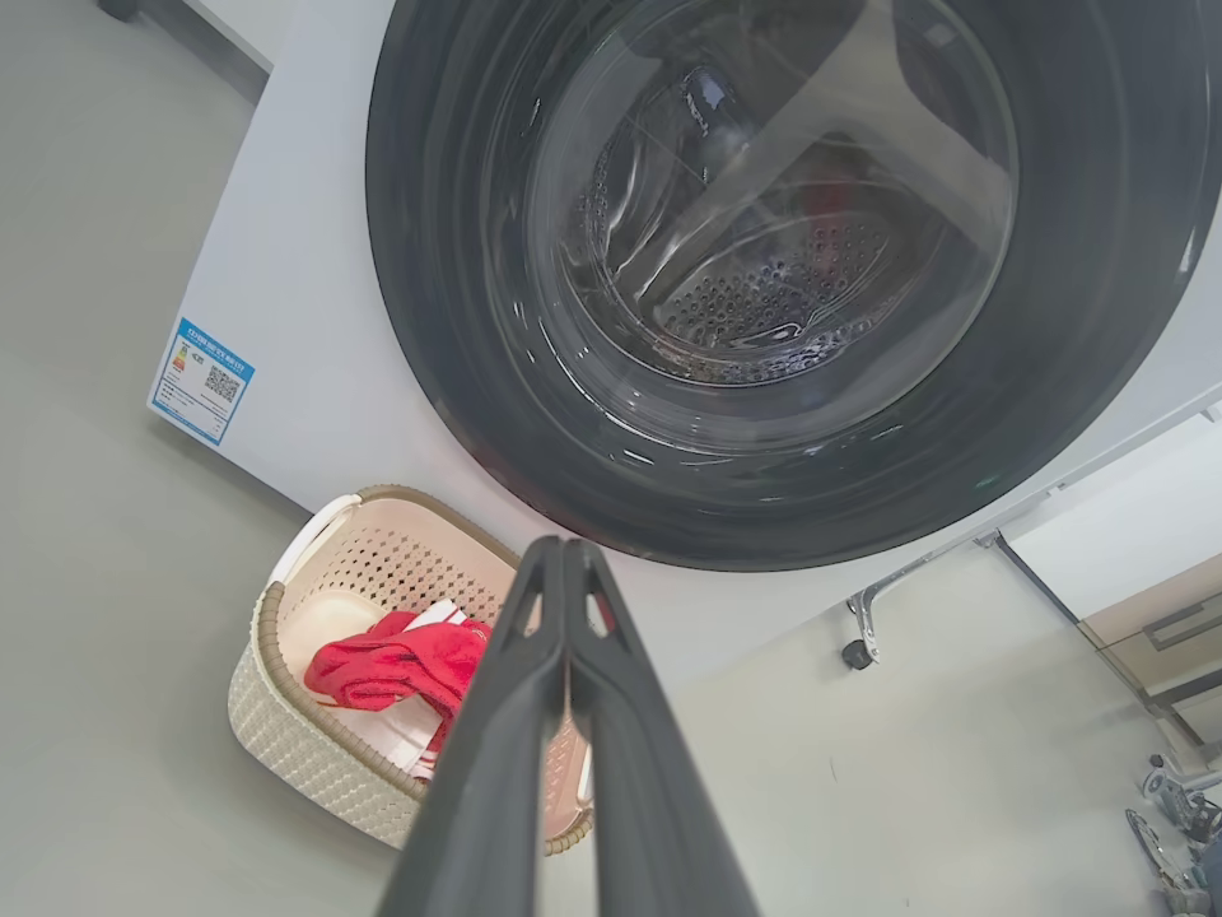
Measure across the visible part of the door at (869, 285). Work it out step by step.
Physical size ≈ 44.4 cm
Endpoints: (381, 285), (1186, 285)
Apparent size = 1186 - 381 = 805 px
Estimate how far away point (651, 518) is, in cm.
45.7
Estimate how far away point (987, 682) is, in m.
1.643
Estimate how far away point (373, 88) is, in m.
0.339
